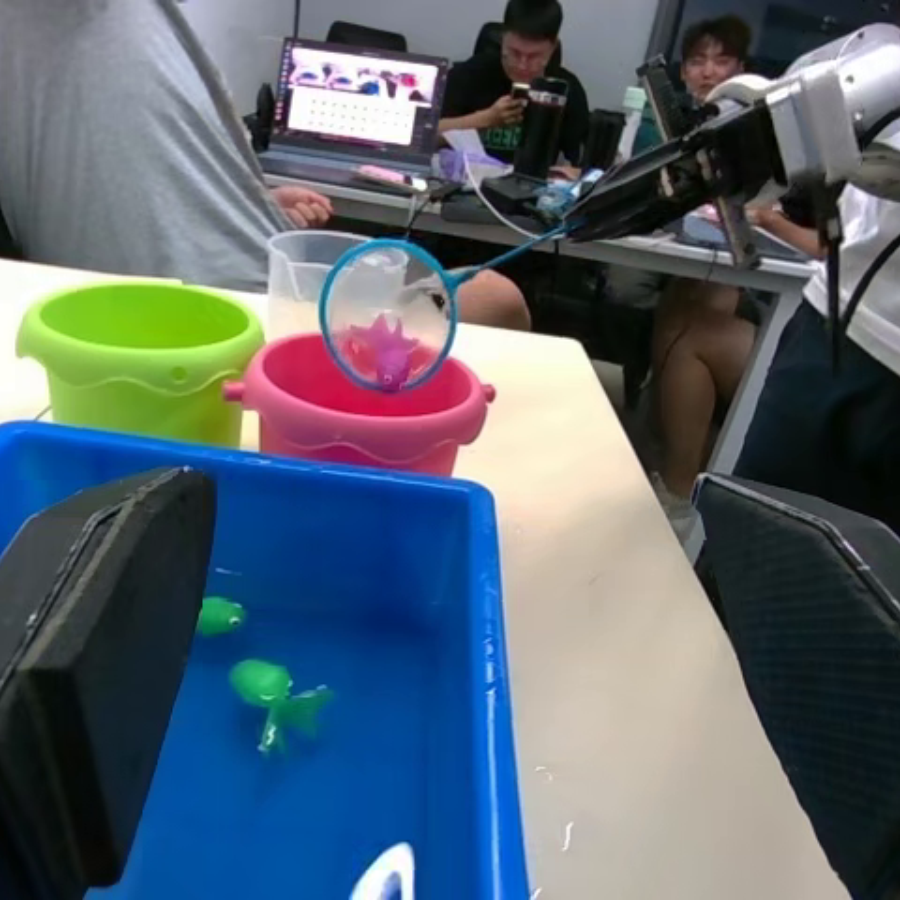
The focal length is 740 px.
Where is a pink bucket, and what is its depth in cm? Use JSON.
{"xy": [319, 417], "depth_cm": 31.3}
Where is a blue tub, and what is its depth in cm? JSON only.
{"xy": [402, 779], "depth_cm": 24.4}
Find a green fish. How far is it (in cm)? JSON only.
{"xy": [261, 683], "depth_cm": 25.9}
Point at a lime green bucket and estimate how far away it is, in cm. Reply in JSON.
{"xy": [139, 355], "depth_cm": 33.6}
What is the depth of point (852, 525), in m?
0.072
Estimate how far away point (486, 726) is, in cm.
19.0
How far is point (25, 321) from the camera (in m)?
0.353
